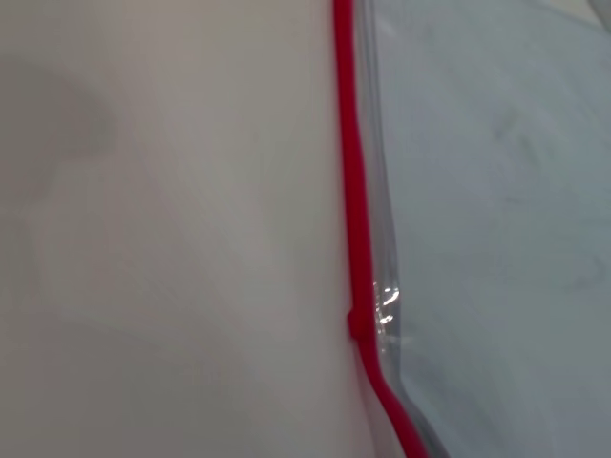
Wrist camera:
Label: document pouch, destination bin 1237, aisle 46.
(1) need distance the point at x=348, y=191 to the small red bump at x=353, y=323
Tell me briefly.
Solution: Estimated: 58 mm.
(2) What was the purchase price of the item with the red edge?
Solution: The price cannot be determined from the photo.
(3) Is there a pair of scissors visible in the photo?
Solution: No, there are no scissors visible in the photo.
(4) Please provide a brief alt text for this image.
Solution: Clear plastic pouch with red edging on a pale surface
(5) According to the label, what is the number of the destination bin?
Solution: Bin 1237
